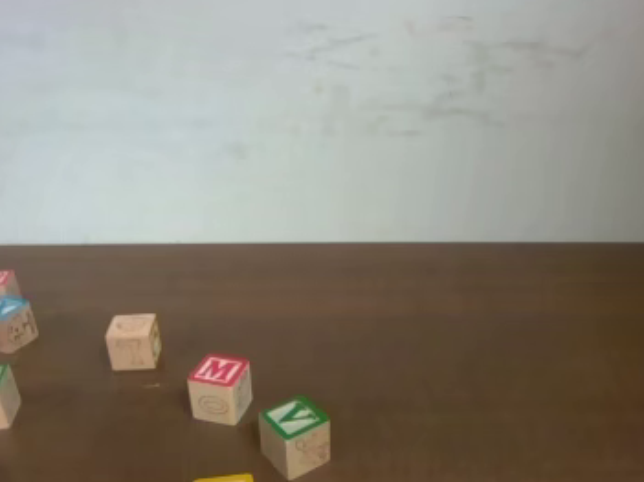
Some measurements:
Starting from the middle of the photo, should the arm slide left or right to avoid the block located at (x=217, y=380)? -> right
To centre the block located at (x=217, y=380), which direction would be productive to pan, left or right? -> left
